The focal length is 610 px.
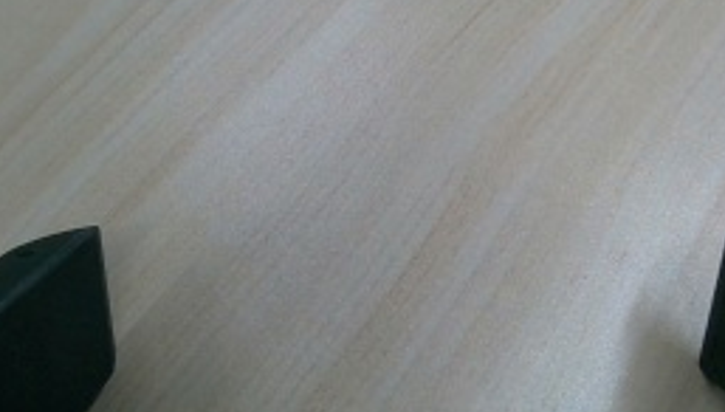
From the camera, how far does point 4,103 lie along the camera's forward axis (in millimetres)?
118

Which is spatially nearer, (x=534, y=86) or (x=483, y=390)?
(x=483, y=390)

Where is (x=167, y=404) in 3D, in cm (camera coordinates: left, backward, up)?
(3.0, -9.3, -3.0)

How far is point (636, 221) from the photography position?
0.356 feet

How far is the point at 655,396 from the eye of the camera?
0.311ft

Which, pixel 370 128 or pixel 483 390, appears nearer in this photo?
pixel 483 390

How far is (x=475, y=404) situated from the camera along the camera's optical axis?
0.09m

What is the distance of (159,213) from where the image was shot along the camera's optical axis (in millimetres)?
108

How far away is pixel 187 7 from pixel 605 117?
88mm

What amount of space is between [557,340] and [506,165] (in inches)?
1.29

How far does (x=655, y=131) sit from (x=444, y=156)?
0.04 meters

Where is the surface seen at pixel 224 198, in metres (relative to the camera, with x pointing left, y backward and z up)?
(0.025, -0.109, 0.001)

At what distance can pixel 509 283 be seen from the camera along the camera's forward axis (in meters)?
0.10

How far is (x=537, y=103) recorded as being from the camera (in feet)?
0.39

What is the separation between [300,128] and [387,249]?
0.097 ft

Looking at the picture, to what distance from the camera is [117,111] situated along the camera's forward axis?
11.7 centimetres

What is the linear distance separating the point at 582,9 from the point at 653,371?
7.6 cm

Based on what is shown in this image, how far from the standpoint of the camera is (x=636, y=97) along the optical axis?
0.12 meters

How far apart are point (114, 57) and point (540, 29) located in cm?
8.8

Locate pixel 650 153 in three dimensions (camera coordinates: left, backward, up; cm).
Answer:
(-5.4, -11.5, 1.0)
